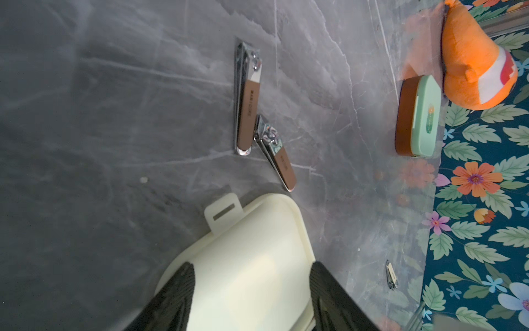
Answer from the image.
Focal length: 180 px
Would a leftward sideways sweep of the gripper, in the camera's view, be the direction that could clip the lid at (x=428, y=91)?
no

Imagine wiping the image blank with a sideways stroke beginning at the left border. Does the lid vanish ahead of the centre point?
no

